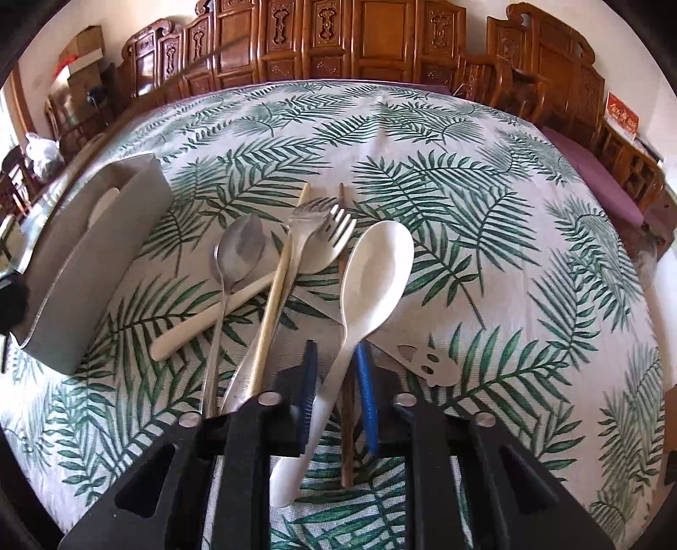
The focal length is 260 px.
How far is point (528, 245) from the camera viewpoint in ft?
0.552

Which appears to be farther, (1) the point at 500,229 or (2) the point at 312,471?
(1) the point at 500,229

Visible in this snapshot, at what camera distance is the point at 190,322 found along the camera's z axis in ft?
0.428

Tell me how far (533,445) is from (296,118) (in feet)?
1.360

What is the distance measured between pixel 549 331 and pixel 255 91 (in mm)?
621

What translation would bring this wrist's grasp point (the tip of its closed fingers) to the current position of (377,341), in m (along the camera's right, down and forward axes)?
(0.020, -0.008, 0.002)

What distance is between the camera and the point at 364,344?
11.9cm

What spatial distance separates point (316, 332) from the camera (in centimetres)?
13.5

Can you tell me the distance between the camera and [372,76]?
2.734 feet

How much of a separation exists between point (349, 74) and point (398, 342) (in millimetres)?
1174

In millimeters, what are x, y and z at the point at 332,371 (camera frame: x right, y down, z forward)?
(-2, 41, 119)

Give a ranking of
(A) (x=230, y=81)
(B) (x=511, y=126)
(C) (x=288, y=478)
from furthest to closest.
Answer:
(A) (x=230, y=81), (B) (x=511, y=126), (C) (x=288, y=478)

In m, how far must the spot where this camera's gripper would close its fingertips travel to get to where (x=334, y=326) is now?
0.017

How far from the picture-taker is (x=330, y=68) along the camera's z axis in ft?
2.746

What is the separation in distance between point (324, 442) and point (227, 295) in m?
0.096

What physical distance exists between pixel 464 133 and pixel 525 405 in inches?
13.14

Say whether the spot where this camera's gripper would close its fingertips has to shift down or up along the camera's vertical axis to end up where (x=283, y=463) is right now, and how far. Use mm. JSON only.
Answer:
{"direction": "down", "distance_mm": 42}

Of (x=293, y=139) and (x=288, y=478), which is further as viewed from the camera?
(x=293, y=139)

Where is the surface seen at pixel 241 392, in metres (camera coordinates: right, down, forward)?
(-0.048, 0.053, 0.116)

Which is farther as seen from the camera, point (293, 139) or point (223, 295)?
point (293, 139)

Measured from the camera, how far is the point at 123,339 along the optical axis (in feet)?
0.430

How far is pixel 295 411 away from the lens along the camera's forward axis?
0.244 feet

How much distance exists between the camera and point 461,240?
17.0cm

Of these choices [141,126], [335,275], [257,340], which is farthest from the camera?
[141,126]

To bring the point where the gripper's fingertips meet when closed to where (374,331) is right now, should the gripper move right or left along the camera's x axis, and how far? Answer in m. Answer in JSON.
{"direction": "right", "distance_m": 0.018}

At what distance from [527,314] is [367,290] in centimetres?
10.9

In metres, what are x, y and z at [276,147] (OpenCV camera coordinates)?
(-0.066, -0.152, 0.251)
